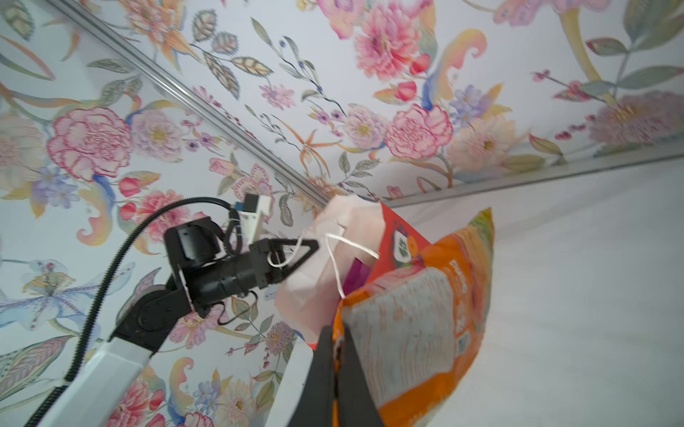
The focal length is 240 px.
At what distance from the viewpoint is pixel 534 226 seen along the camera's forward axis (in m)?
0.400

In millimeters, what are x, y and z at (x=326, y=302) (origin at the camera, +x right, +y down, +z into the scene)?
(-10, 160, 407)

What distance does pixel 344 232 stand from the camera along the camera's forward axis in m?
0.421

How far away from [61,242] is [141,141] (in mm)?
267

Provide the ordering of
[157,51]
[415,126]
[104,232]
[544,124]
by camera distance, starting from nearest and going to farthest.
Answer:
[544,124] < [415,126] < [104,232] < [157,51]

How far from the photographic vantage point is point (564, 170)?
0.419 m

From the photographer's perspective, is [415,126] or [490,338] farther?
[415,126]

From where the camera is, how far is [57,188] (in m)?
0.520

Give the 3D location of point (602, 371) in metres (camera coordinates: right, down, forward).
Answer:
(0.307, 0.180, 0.272)

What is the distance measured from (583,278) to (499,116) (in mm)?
262

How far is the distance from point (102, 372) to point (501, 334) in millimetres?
527

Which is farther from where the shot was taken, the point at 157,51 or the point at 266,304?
the point at 266,304

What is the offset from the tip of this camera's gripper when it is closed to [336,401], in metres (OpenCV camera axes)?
(0.002, 0.001, -0.029)

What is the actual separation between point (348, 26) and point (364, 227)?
316mm

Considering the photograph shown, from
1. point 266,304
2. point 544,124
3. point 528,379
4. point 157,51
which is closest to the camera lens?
point 528,379

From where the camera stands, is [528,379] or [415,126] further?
[415,126]

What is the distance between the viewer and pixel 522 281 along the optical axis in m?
0.372

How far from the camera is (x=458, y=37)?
0.351 m

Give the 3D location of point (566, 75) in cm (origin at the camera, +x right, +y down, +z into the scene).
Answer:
(33.4, -16.9, 34.0)

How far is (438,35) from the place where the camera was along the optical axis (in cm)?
35.8

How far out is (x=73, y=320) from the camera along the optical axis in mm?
509

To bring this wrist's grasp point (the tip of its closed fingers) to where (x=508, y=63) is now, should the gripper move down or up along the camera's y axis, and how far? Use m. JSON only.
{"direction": "up", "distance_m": 0.244}

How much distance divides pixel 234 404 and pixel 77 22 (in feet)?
3.260

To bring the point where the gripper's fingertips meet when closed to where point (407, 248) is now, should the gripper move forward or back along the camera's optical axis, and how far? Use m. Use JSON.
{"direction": "forward", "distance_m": 0.214}

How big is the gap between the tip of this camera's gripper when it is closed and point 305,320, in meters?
0.322

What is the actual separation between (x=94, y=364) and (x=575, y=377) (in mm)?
565

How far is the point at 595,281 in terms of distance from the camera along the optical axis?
313 mm
